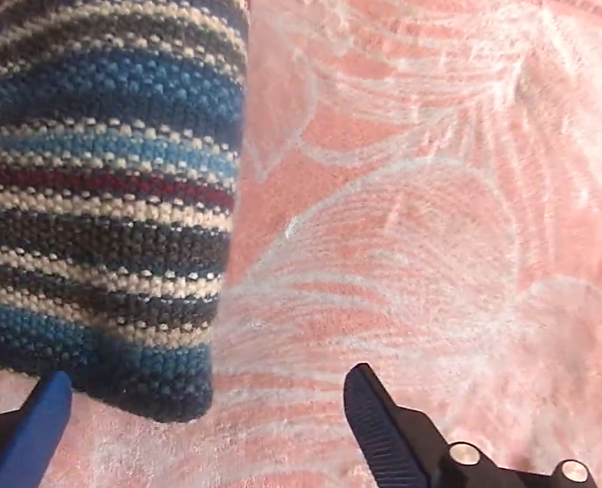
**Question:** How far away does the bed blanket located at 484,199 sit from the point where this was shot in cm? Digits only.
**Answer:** 18.2

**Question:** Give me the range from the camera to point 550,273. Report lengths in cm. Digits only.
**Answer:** 17.6

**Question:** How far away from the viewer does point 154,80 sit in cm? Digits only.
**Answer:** 12.2

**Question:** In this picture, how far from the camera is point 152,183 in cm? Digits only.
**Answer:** 12.3

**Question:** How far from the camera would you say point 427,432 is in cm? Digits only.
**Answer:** 8.6

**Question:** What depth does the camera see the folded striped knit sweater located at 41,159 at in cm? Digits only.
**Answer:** 12.0

